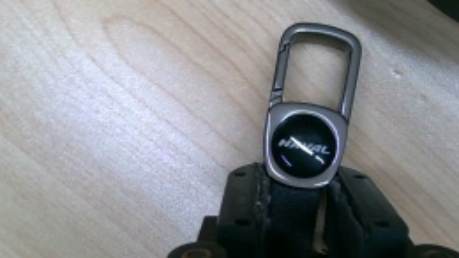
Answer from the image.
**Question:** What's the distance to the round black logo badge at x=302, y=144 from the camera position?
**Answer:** 86 mm

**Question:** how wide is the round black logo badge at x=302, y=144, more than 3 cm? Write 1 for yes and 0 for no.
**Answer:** 0

